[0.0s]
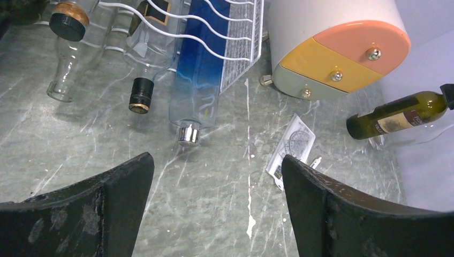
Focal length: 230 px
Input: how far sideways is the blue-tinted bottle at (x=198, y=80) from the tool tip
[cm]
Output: 4.3 centimetres to the left
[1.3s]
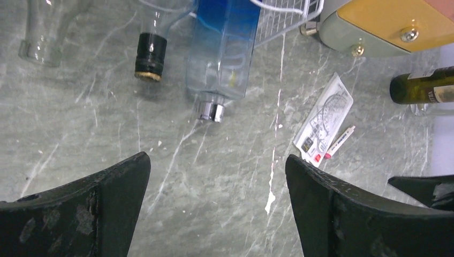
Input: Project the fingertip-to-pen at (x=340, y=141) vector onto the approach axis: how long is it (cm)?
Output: 19.7 centimetres
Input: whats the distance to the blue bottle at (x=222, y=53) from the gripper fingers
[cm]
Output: 16.4 centimetres
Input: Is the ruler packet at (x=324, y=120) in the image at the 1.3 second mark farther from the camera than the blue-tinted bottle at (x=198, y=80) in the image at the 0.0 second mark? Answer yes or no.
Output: Yes
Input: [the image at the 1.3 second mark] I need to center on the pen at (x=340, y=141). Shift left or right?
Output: Right
